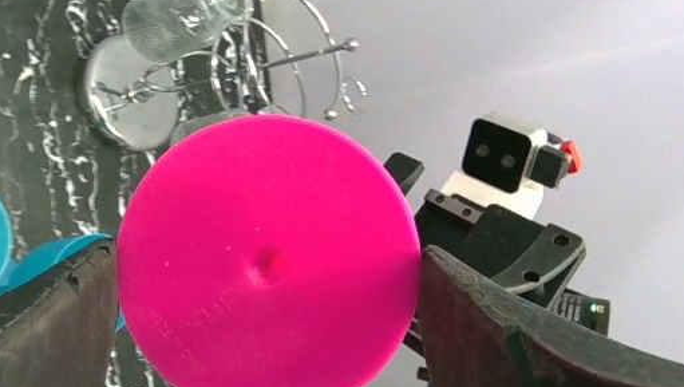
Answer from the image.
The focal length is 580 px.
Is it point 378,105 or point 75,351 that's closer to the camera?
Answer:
Of the two, point 378,105 and point 75,351, the one nearest the camera is point 75,351.
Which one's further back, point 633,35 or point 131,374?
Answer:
Of the pair point 633,35 and point 131,374, the one farther out is point 633,35.
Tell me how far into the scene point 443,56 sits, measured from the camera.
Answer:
The camera sees point 443,56 at a depth of 0.867m.
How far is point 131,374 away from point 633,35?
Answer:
Straight-line distance, point 131,374 to point 633,35: 0.732m.
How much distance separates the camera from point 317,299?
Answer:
Along the camera's viewing axis, point 317,299 is 0.139m out.
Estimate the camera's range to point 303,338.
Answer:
By my estimate, point 303,338 is 0.140m from the camera.
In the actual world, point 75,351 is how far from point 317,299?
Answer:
The real-world distance between point 75,351 and point 317,299 is approximately 0.056m.
